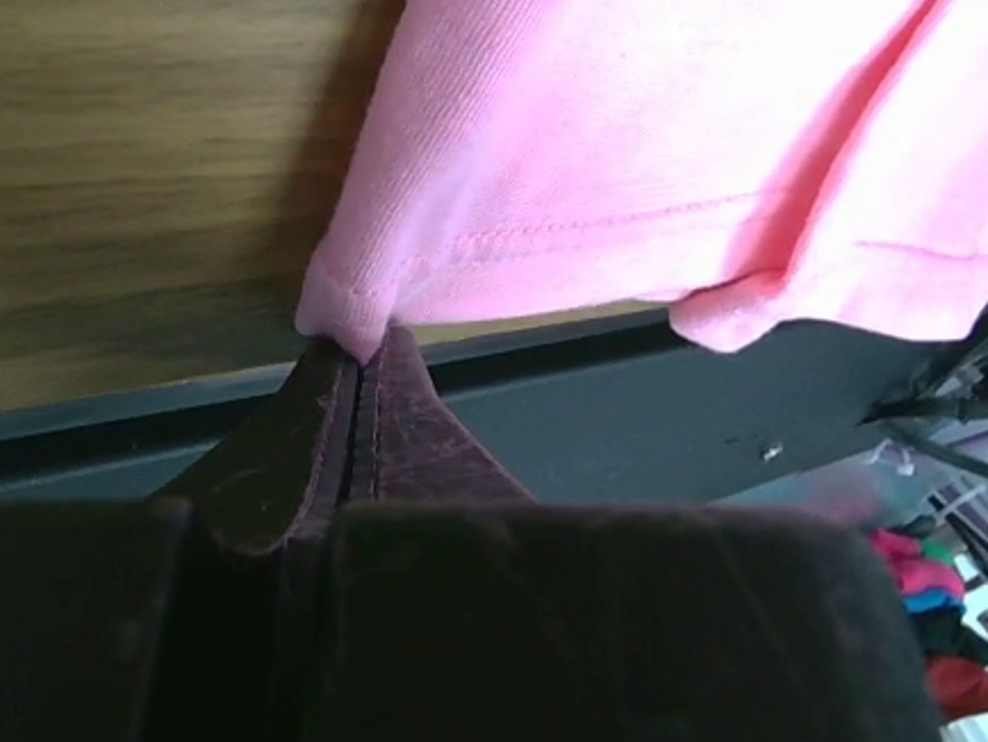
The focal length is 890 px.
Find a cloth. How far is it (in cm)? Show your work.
Pixel: (966, 690)
Opposite edges: (956, 655), (971, 715)
Size in pixels = √((971 - 956)² + (715 - 655)²) = 62 px
True size ≈ 4.9 cm
Distance = focal length · true size / size in pixels = 890 · 4.9 / 62 = 70.3 cm
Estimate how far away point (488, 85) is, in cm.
10.5
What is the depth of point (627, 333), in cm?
21.6
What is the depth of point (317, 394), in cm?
10.7
